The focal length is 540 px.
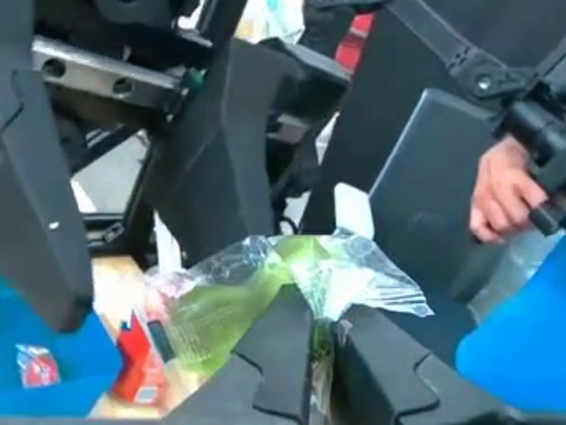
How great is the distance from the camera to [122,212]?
2.330 ft

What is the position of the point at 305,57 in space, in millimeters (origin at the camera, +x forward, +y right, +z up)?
(180, 7, 51)

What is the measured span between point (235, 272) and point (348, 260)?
0.077 ft

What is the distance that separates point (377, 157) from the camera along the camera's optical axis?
6.943ft

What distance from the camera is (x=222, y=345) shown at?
0.351ft

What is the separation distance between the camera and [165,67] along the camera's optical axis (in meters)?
0.167

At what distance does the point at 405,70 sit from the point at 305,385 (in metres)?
2.054

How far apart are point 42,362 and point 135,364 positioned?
0.284 ft

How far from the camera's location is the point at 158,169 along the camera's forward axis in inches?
6.76

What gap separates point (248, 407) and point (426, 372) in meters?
0.024

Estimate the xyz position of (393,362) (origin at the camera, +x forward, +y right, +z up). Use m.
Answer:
(0.073, 0.015, -0.020)

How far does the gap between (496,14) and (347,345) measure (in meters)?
1.999

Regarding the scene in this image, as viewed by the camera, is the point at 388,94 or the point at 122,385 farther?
the point at 388,94

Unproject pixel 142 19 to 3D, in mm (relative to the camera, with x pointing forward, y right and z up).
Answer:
(154, -40, 55)

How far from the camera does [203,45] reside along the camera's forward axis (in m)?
0.168

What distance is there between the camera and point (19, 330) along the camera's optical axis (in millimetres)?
499

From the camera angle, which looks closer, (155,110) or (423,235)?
(155,110)

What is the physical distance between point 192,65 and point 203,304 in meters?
0.089

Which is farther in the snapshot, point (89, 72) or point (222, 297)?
point (89, 72)

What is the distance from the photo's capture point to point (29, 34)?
0.113m

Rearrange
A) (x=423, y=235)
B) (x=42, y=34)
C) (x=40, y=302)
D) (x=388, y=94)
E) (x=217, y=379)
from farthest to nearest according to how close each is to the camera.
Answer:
1. (x=388, y=94)
2. (x=423, y=235)
3. (x=42, y=34)
4. (x=40, y=302)
5. (x=217, y=379)

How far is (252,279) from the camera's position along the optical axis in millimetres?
107

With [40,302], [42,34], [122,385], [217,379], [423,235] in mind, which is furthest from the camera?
[423,235]
